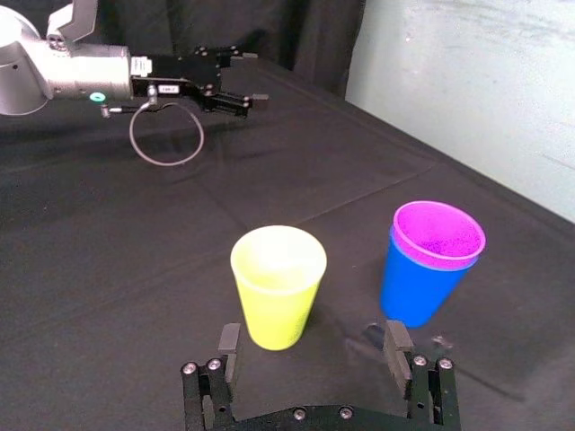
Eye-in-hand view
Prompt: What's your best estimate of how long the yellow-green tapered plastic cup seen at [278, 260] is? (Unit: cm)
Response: about 9.0 cm

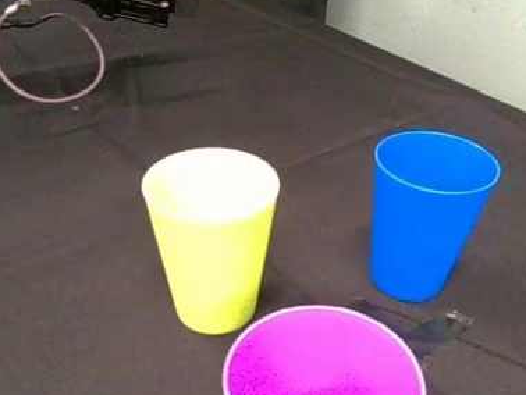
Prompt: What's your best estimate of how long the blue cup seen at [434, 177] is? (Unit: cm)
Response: about 9.4 cm

